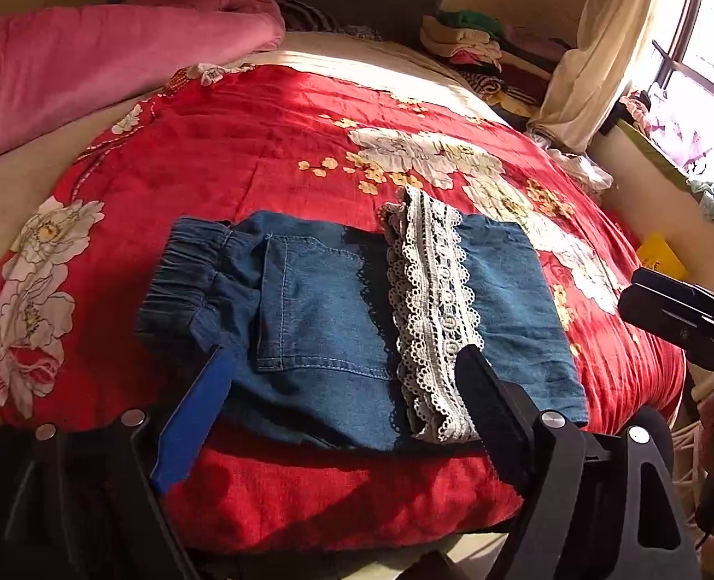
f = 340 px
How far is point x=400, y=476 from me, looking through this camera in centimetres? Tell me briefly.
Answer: 19.8 cm or so.
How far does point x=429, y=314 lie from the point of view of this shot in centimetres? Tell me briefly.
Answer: Around 23.6 cm.
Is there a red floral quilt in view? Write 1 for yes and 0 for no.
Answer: 1
